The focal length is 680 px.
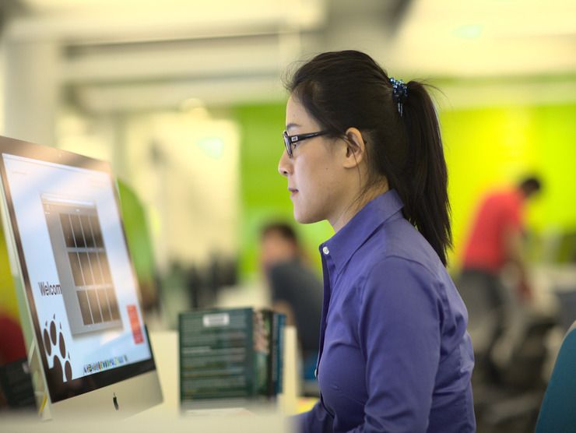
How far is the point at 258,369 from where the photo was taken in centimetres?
158

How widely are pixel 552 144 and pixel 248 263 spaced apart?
4.25 meters

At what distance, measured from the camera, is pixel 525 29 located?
5.54 meters

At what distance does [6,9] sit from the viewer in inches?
223

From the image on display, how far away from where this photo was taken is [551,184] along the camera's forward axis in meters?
8.73

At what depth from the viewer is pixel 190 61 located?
22.1ft

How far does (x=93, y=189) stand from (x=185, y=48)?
5.65 m

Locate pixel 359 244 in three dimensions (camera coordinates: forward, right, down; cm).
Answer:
(123, 13, 5)

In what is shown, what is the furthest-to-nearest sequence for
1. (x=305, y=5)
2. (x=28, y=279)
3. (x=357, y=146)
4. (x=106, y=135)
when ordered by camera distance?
(x=106, y=135) > (x=305, y=5) > (x=357, y=146) > (x=28, y=279)

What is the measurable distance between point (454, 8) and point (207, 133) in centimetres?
441

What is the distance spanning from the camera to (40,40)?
19.2 ft

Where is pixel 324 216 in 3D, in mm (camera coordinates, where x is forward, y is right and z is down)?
(1348, 73, -1)

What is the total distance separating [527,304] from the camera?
17.8ft

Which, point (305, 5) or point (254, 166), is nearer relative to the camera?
point (305, 5)

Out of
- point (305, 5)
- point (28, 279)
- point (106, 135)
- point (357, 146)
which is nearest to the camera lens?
point (28, 279)

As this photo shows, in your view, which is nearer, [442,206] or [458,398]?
[458,398]

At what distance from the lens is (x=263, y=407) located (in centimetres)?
150

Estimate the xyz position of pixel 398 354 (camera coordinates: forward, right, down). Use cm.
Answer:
(102, 17, 21)

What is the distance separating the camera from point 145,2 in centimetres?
532

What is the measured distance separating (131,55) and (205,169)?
2.12m

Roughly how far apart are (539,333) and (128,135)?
18.7 feet

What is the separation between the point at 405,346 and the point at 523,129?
8.47 metres

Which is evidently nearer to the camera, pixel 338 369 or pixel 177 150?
pixel 338 369
